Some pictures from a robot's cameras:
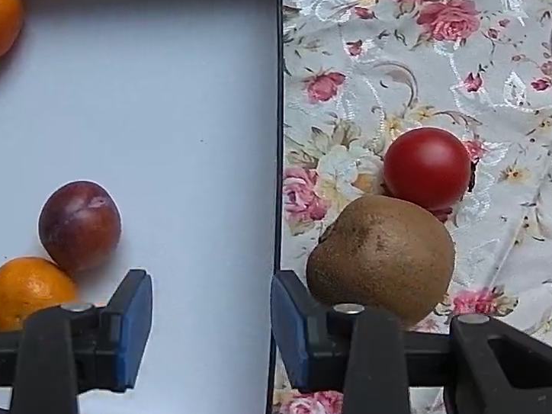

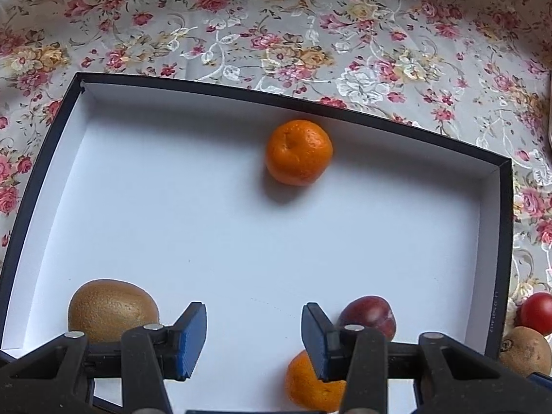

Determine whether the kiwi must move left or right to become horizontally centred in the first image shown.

Left

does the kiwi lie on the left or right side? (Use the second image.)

Left

